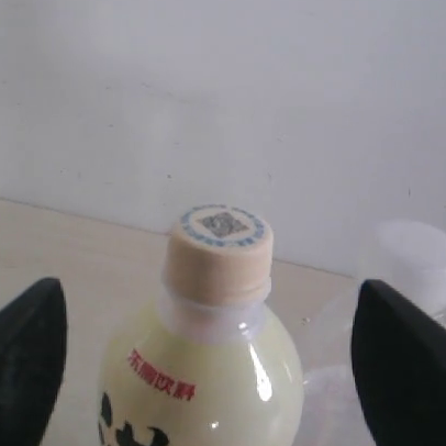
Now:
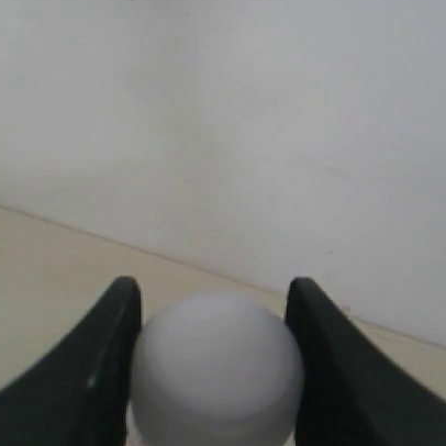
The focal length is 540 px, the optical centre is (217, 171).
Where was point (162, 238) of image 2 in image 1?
[10, 177]
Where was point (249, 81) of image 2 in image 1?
[96, 5]
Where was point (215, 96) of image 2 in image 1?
[62, 20]
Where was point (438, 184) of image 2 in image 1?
[269, 103]
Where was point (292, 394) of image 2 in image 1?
on the gripper
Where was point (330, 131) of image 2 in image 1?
[174, 55]
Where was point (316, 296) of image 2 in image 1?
on the gripper
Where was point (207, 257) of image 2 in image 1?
[58, 193]
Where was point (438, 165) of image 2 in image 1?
[269, 86]
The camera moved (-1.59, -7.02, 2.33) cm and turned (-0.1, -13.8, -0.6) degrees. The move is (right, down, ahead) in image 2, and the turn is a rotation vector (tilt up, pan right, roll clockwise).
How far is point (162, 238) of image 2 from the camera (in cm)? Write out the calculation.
Match in image 1: (10, 177)
Lens distortion: small
Corrected for the turn = (10, 177) rotated by (0.1, 13.8, 0.6) degrees = (149, 174)
Parallax in y = 174 − 238 = -64 px
Pixels from centre = 174 − 171 = 3 px
Depth = (focal length × move down − pixels from centre × move ahead) / parallax = (540 × (-7.02) − 3 × 2.33) / (-64) = (-3790.8 − 6.99) / (-64) = -3797.79 / (-64) = 59.3 cm
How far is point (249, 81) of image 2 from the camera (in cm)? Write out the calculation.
Match in image 1: (96, 5)
Lens distortion: small
Corrected for the turn = (96, 5) rotated by (0.1, 13.8, 0.6) degrees = (230, 7)
Parallax in y = 7 − 81 = -74 px
Pixels from centre = 7 − 171 = -164 px
Depth = (focal length × move down − pixels from centre × move ahead) / parallax = (540 × (-7.02) − (-164) × 2.33) / (-74) = (-3790.8 − (-382.12)) / (-74) = -3408.68 / (-74) = 46.1 cm
